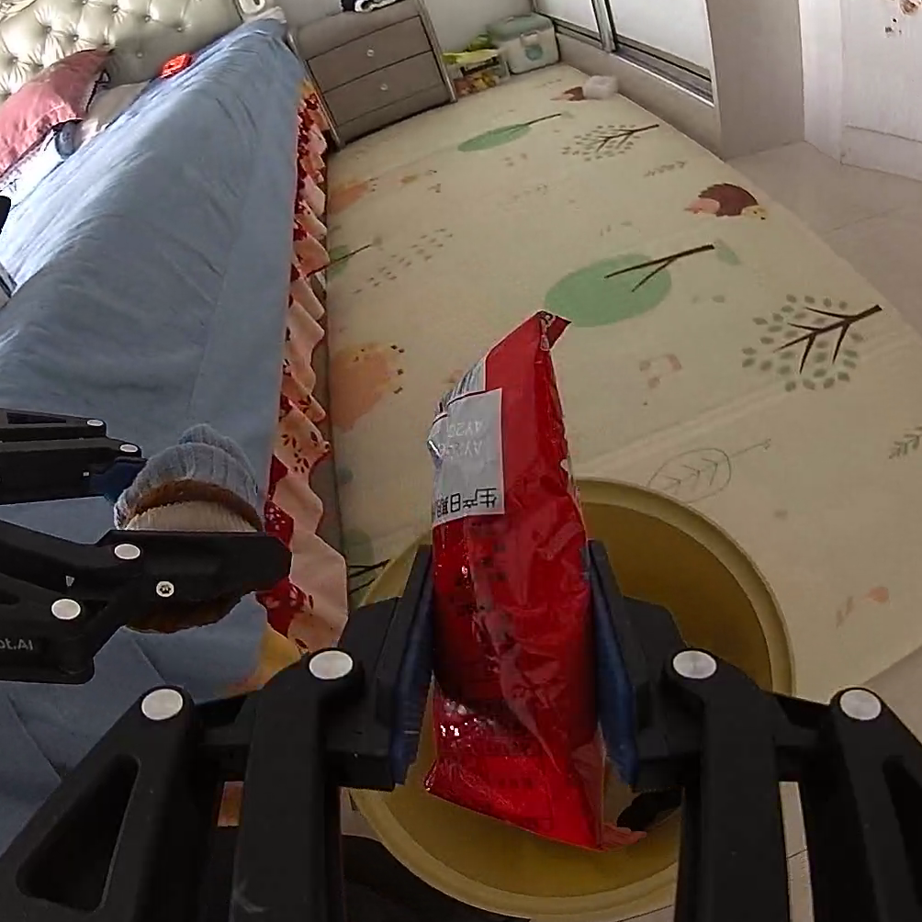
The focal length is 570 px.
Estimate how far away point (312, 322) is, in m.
0.843
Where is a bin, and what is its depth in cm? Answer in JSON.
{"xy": [770, 630], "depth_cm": 28.5}
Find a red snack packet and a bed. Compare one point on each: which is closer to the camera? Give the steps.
Red snack packet: at (517, 612), depth ≈ 9.6 cm
Bed: at (140, 263), depth ≈ 43.2 cm
Compare the depths: 9.6 < 43.2
Closer to the camera: red snack packet
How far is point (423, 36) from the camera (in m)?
1.460
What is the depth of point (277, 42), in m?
1.249
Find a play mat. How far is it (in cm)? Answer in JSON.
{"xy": [783, 318], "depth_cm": 75.4}
